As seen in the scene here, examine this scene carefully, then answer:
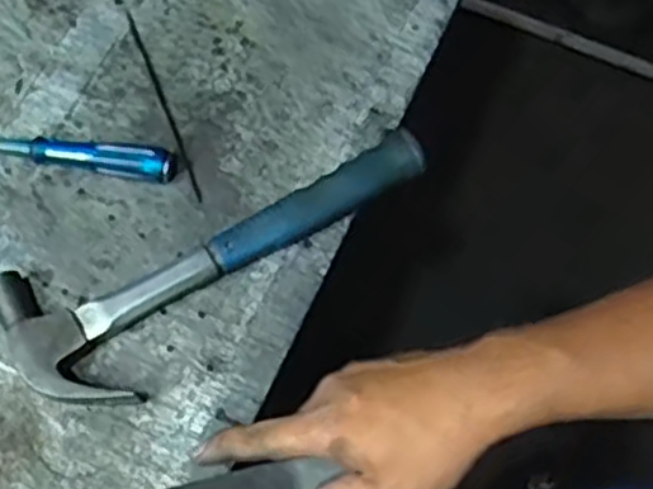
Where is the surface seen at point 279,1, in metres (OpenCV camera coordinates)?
(-0.040, -0.204, 0.736)

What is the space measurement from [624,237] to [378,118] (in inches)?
51.75

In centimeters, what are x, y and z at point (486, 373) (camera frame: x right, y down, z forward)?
(8.5, 6.9, 47.4)

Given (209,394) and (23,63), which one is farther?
(23,63)

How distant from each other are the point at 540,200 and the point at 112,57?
1.313 metres

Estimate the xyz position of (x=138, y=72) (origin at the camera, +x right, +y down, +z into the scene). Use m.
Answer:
(-0.152, -0.139, 0.703)

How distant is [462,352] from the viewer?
0.496m

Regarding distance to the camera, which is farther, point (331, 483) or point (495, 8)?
point (495, 8)

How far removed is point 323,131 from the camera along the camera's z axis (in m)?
0.697

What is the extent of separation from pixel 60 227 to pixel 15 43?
169 mm

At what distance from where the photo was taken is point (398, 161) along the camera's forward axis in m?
0.660

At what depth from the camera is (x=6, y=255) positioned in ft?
2.114

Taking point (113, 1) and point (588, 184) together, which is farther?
point (588, 184)

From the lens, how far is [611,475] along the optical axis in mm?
697

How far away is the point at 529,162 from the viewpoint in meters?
1.842

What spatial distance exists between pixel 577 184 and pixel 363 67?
1.226 metres

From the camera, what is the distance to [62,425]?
0.605 meters

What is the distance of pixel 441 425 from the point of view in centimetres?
46.8

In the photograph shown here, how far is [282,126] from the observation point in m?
0.696

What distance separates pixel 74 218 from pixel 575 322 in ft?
1.244

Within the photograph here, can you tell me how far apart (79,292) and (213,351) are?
0.111m

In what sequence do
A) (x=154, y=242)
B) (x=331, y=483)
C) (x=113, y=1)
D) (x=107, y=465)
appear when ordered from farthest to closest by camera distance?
(x=113, y=1)
(x=154, y=242)
(x=107, y=465)
(x=331, y=483)

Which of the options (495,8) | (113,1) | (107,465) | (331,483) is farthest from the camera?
(495,8)
